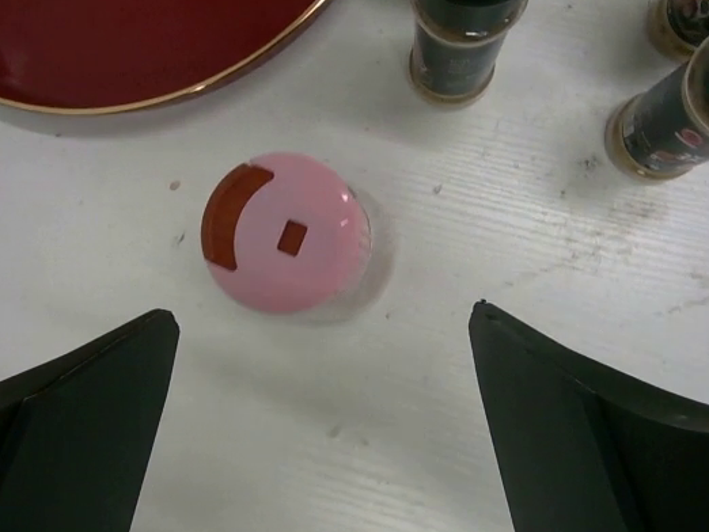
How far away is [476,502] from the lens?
0.807 ft

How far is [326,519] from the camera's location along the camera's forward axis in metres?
0.25

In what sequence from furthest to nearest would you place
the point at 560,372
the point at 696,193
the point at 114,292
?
the point at 114,292
the point at 696,193
the point at 560,372

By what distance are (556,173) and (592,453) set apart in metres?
0.19

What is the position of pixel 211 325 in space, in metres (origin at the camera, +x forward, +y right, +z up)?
(0.260, -0.070, -0.029)

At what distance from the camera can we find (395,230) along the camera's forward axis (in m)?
0.25

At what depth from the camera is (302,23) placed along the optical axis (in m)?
0.24

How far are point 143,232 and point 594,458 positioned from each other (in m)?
0.24

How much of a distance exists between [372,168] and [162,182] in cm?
10.6

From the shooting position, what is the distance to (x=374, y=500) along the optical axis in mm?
250

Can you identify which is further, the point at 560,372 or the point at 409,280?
the point at 409,280

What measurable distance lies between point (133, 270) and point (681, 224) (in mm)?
259

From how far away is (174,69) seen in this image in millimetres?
260

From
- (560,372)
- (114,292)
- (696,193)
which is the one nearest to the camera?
(560,372)

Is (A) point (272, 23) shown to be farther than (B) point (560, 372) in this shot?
Yes

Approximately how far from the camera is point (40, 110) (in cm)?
24.4

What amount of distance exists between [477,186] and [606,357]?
96 millimetres

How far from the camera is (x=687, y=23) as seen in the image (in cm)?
22.2

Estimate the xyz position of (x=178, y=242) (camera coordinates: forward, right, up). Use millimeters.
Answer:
(263, -87, 12)

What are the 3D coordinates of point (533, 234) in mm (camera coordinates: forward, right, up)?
(248, 82, 15)

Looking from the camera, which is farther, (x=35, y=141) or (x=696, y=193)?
(x=35, y=141)

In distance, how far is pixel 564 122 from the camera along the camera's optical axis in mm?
248

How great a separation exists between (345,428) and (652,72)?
0.22 meters
